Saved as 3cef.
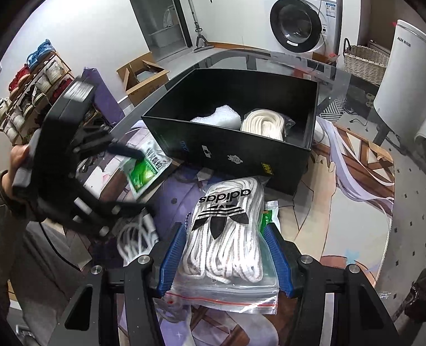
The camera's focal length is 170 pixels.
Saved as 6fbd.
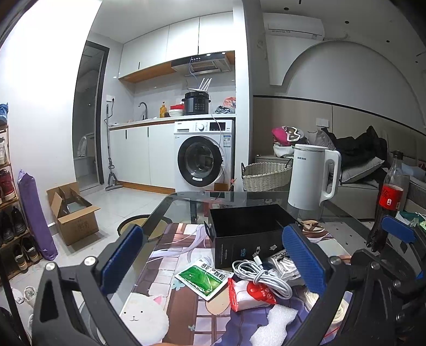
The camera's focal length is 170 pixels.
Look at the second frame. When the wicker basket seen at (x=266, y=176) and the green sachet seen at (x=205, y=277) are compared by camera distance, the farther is the wicker basket.
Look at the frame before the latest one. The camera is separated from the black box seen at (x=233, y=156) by 157 millimetres.
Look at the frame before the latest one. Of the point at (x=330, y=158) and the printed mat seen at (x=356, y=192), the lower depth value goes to the printed mat seen at (x=356, y=192).
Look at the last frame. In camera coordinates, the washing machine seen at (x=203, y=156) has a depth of 1623 millimetres.
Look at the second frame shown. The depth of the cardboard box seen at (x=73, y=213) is 806 millimetres.
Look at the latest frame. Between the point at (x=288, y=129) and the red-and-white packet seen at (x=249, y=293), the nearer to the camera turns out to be the red-and-white packet seen at (x=249, y=293).
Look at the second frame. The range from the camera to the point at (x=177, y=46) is 1633 millimetres.
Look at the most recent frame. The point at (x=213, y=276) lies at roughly 244 millimetres from the camera.
